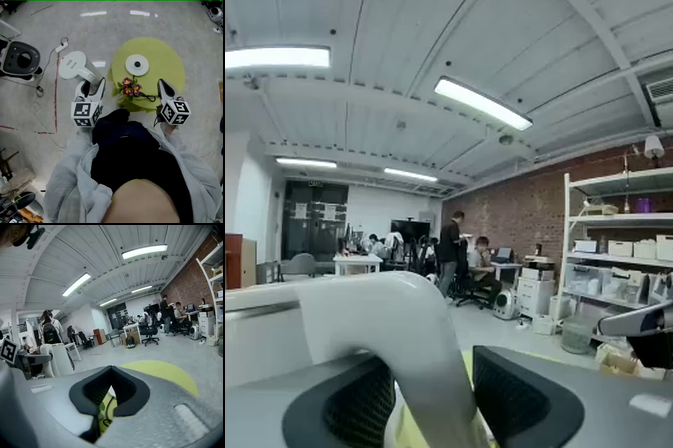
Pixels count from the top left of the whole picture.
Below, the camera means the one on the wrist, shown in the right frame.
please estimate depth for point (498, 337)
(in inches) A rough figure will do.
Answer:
around 75 in
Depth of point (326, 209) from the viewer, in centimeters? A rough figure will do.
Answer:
around 445 cm
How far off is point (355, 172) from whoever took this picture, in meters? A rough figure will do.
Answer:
around 4.33 m
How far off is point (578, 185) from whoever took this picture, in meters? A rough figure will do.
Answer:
around 2.13 m
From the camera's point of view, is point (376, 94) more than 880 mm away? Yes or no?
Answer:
yes
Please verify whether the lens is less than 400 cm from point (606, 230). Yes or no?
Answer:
yes
